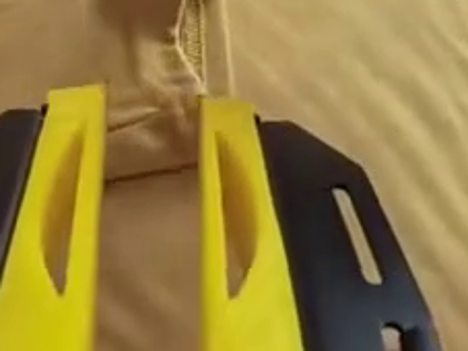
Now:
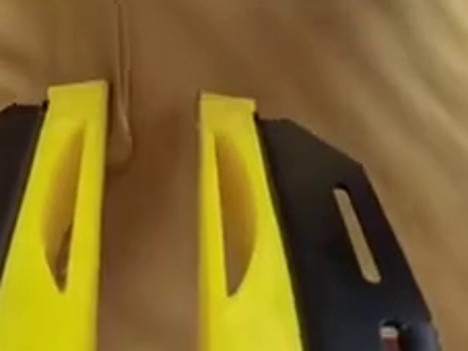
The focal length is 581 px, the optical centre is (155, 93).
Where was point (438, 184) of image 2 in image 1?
out of view
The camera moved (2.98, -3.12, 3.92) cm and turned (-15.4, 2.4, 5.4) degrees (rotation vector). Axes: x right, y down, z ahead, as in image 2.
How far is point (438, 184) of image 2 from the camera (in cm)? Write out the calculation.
Match in image 1: out of view, so can't triangulate
Depth by eye ≈ 21.1 cm
